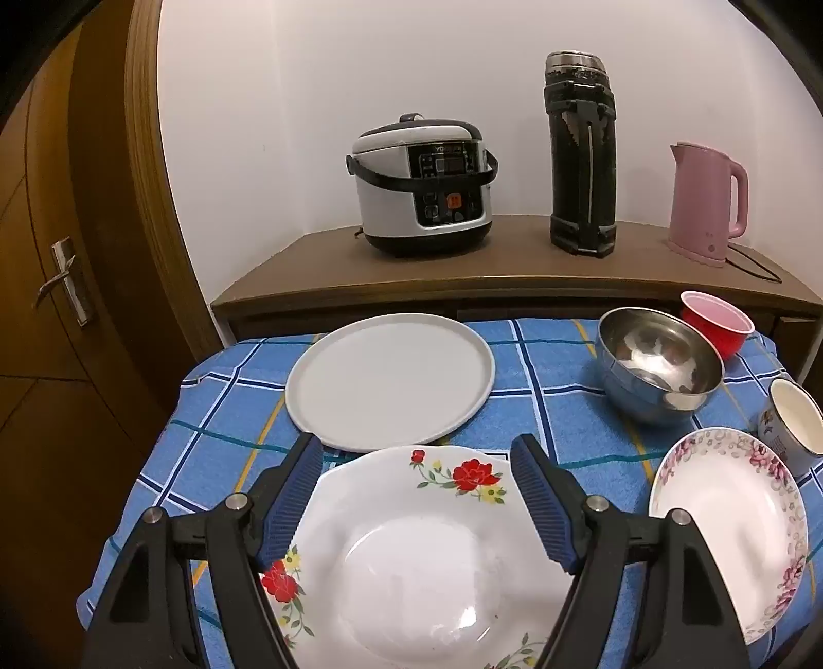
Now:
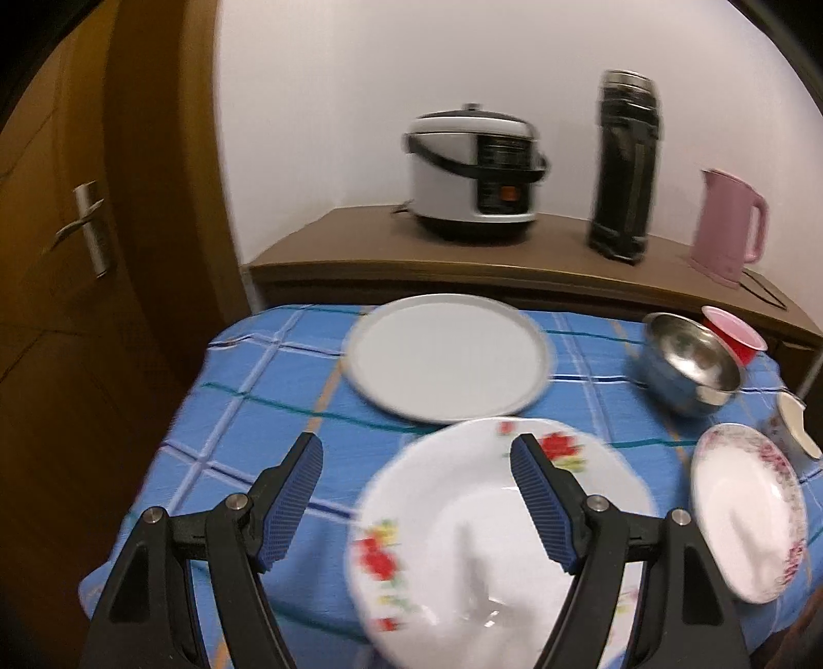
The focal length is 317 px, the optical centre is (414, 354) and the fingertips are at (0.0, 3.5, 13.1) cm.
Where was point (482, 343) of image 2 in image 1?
[423, 363]
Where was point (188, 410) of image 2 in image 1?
[159, 445]
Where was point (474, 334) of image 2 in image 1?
[416, 354]
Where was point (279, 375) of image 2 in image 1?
[232, 410]
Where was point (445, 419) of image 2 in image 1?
[368, 448]
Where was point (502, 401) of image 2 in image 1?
[437, 423]
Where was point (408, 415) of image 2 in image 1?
[334, 444]
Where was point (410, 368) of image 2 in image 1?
[347, 396]
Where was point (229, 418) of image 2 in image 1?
[189, 452]
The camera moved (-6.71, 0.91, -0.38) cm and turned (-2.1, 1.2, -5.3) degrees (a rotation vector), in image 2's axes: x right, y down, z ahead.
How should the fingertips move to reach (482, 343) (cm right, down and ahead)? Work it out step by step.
Match in image 1: (423, 363)
Lens distortion: small
Corrected for the turn = (423, 363) rotated by (2.1, -1.2, 5.3) degrees = (416, 352)
Disparity in x = 416 - 482 = -66 px
Pixels from centre = 416 - 414 = 2 px
Depth = (focal length * move right - pixels from centre * move ahead) / disparity = (317 * (-6.71) - 2 * (-0.38)) / (-66) = (-2127.07 - (-0.76)) / (-66) = -2126.31 / (-66) = 32.2 cm
Right of the camera = (x - centre x) * depth / focal length = (482 - 414) * 32.2 / 317 = 6.9 cm
Down from the camera = (y - centre y) * depth / focal length = (343 - 354) * 32.2 / 317 = -1.1 cm
From the fingertips = (right, down, depth) - fingertips = (6.9, -1.1, 32.2) - (0.0, 3.5, 13.1) = (6.9, -4.6, 19.1) cm
Between the fingers? no
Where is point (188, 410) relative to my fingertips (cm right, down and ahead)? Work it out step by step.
Match in image 1: (159, 445)
Lens distortion: too large to triangulate
Depth by eye ≈ 24.4 cm
Right of the camera ≈ -21.8 cm
Down from the camera ≈ 5.4 cm
From the fingertips = (right, down, depth) - fingertips = (-21.8, 5.4, 24.4) - (0.0, 3.5, 13.1) = (-21.8, 1.9, 11.3) cm
Between the fingers? no
